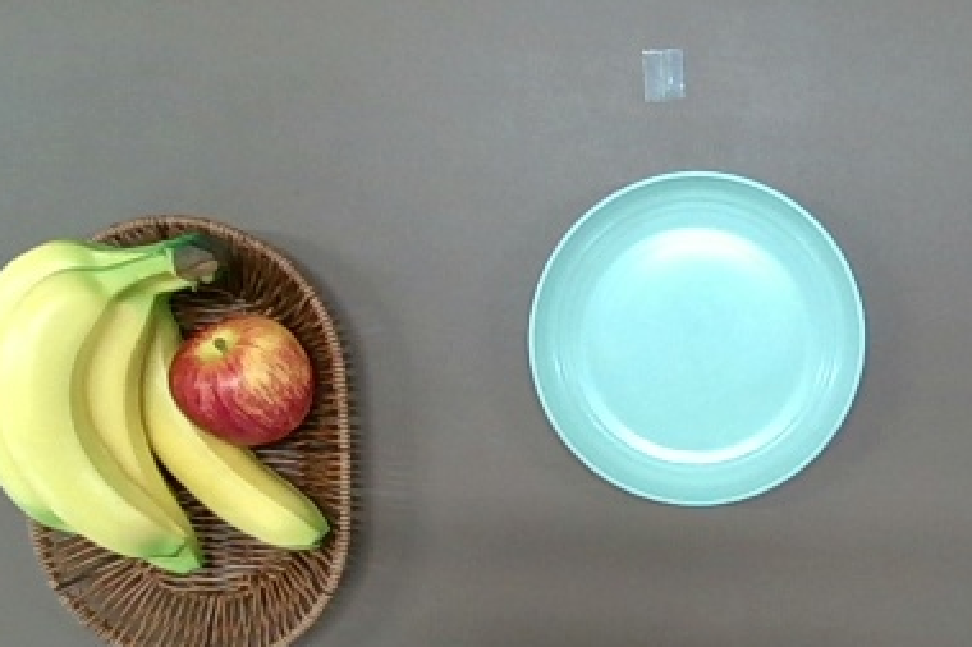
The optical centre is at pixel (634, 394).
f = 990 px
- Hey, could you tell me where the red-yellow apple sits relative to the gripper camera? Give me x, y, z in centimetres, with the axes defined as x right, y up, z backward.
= [-22.0, 1.0, -55.8]
